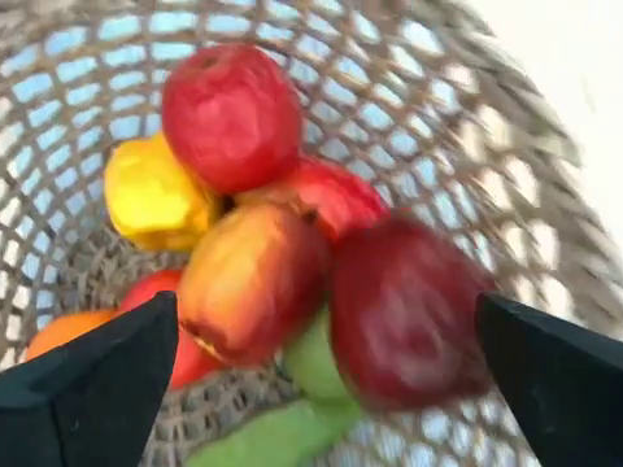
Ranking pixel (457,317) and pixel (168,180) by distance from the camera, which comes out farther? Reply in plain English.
Pixel (168,180) is farther.
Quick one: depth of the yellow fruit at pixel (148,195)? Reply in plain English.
Maybe 24.9 centimeters.
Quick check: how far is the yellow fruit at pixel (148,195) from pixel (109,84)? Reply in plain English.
My estimate is 7.5 centimeters.
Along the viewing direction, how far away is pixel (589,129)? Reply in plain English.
That's 29.4 centimeters.
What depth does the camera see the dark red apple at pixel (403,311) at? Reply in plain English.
Depth: 13.4 centimeters.
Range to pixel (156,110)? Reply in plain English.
28.9 centimeters from the camera.
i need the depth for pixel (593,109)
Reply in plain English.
29.5 centimeters, roughly.
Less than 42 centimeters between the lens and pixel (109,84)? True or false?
true
